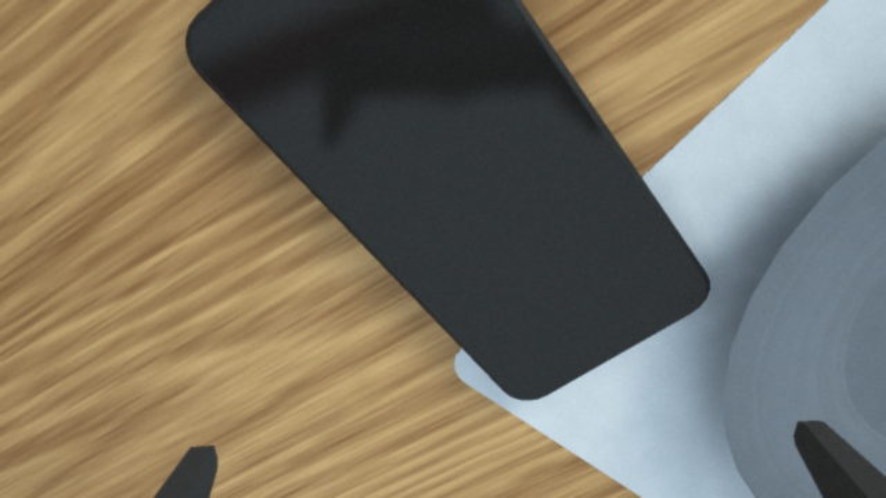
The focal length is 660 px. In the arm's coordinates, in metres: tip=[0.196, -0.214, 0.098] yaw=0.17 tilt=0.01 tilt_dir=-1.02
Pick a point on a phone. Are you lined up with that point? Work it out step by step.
Phone: at (461, 172)
Going straight down, the gripper lands at: (476, 231)
Gap right in the image ≈ -0.004 m
Gap up in the image ≈ 0.019 m
Image right, in the arm's axes = (cos(yaw), sin(yaw)) = (cos(0.17), sin(0.17)) = (0.986, 0.169)
Image up, in the arm's axes = (-sin(yaw), cos(yaw)) = (-0.169, 0.986)
Move = gap right × image right + gap up × image up = -0.004 × (0.986, 0.169) + 0.019 × (-0.169, 0.986) = (-0.007, 0.018) m
New position = tip + move = (0.196, -0.214) + (-0.007, 0.018) = (0.189, -0.196) m
Length of the move = √((-0.007)² + 0.018²) = 0.019 m
Lined up (within 0.02 m)? 0.019 < 0.02, so yes
